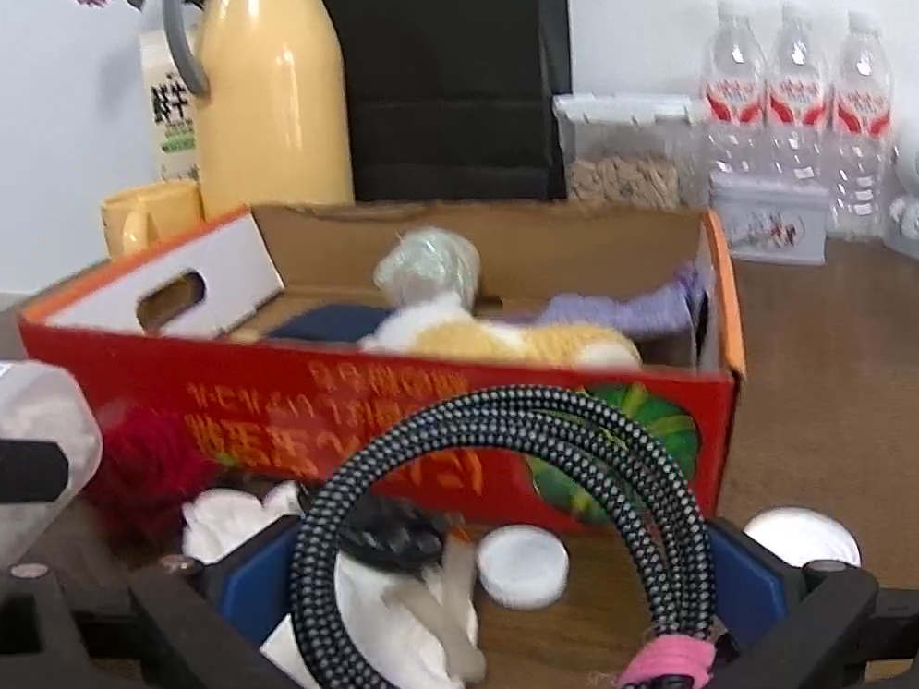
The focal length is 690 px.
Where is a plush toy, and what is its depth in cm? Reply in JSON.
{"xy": [434, 328], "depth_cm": 27.1}
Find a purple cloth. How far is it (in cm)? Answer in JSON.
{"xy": [665, 311], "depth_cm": 39.2}
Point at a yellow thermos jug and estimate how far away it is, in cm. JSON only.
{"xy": [264, 74], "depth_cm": 49.1}
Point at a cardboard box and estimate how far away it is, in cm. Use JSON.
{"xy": [280, 407], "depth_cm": 24.9}
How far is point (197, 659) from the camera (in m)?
0.07
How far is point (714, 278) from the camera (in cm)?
31.4
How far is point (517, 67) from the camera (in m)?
0.56
